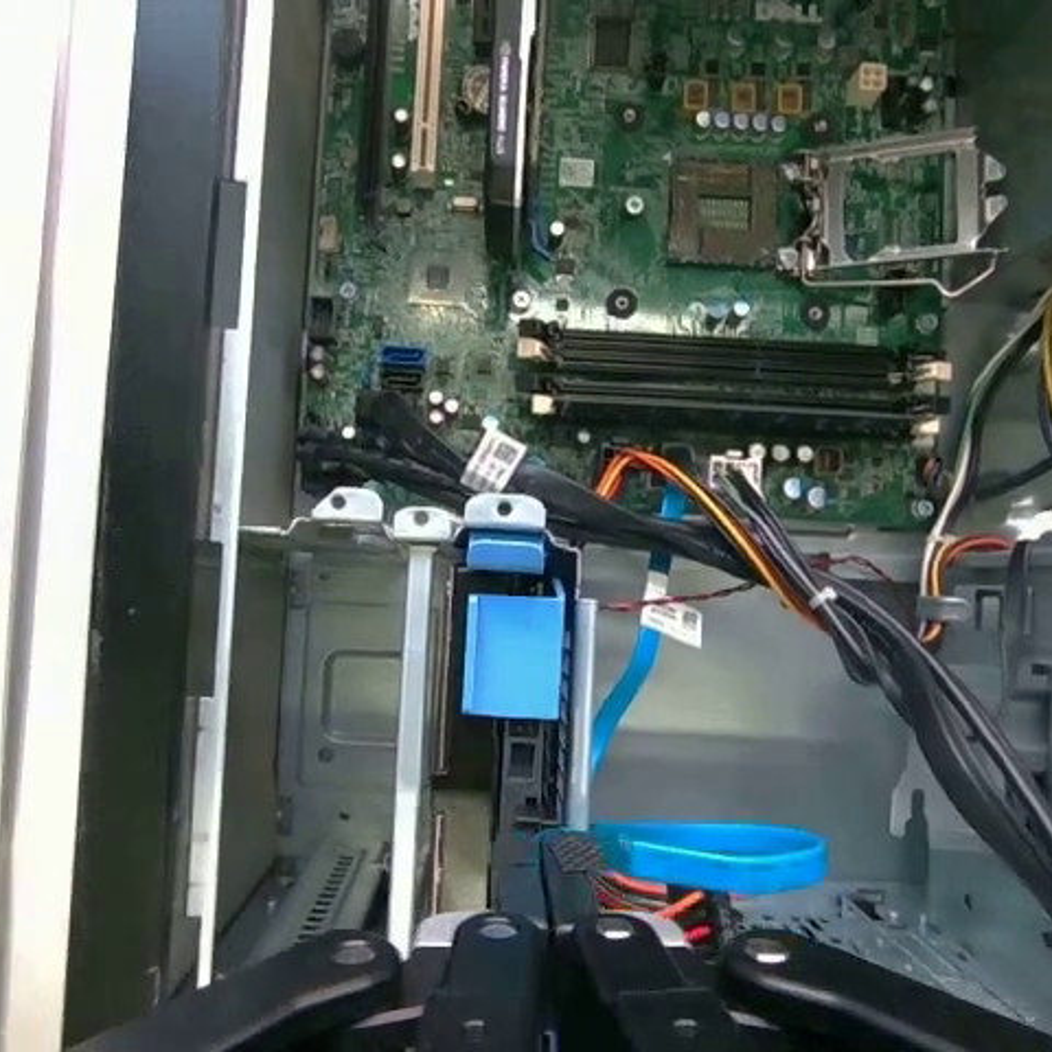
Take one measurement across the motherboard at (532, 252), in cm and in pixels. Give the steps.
Real span ≈ 23.3 cm
Opposite edges: (314, 246), (932, 265)
Span in the image = sqrt((932 - 314)^2 + (265 - 246)^2) = 618 px
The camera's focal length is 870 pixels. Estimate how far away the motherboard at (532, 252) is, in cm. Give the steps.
Distance = focal length * real span / span in the image = 870 * 23.3 / 618 = 32.8 cm
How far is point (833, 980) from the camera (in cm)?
11.2
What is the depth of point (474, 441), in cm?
32.9
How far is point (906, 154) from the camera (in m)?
0.328
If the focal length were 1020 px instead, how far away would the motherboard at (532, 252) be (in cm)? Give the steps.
Distance = focal length * real span / span in the image = 1020 * 23.3 / 618 = 38.5 cm
